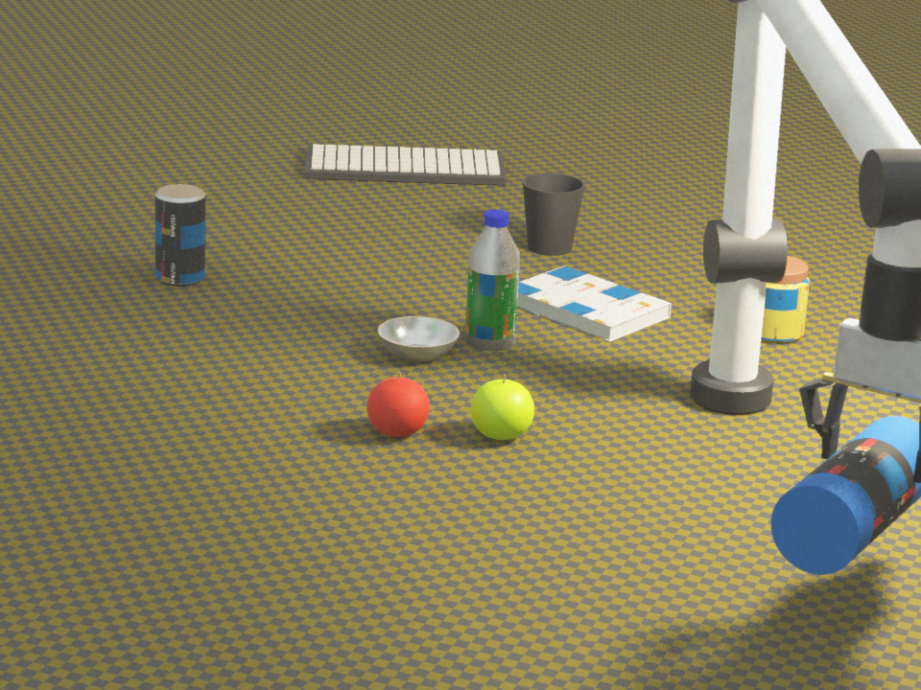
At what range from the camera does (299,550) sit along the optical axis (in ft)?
8.055

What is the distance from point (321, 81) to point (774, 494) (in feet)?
5.391

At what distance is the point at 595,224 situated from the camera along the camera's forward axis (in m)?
3.429

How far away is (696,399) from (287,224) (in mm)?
780

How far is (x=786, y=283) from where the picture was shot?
3.004 metres

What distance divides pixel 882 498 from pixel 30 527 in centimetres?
87.4

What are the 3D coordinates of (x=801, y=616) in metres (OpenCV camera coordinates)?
(0.339, 0.271, 2.373)

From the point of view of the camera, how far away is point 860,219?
137.86 inches

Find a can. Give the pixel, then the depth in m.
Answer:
(179,235), 3.098 m

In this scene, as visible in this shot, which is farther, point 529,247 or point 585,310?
point 529,247

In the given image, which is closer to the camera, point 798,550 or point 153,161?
point 798,550

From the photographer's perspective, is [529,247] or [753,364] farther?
[529,247]

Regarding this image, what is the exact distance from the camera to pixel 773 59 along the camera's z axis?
2.697m

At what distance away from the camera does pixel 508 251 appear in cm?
293.5

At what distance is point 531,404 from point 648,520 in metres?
0.232

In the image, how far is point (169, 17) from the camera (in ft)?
14.368

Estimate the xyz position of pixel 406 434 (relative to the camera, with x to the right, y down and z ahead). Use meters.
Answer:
(-0.062, 0.102, 2.708)

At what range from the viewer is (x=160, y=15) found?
438.9 cm

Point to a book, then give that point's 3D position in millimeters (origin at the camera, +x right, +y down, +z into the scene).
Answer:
[590,303], at (168, -54, 3084)
